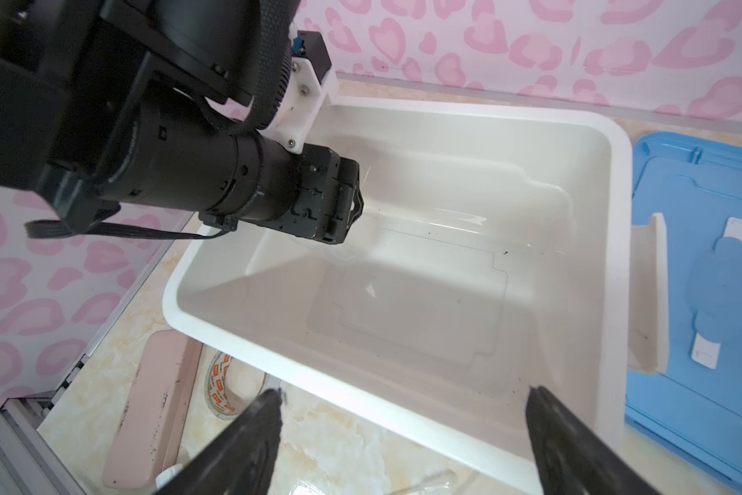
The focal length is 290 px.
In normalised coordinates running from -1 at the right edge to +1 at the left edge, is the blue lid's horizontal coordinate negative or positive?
negative
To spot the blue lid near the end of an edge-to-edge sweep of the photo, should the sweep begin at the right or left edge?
left
